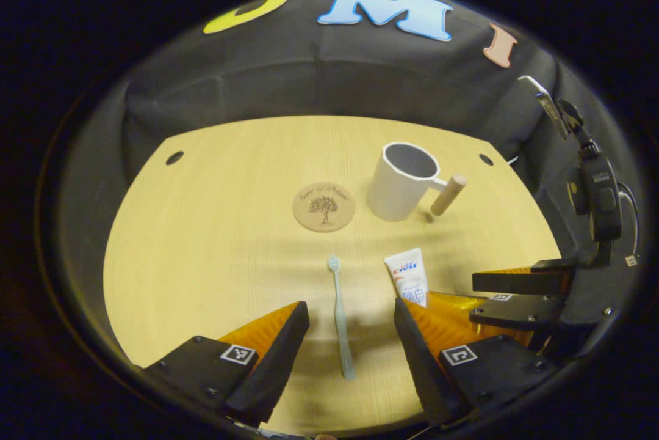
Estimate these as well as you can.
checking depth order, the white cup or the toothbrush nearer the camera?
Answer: The toothbrush
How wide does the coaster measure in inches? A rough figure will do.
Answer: 4 inches
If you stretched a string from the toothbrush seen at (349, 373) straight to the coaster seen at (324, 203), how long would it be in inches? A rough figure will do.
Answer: 10 inches
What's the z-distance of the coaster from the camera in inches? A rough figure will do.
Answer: 11 inches
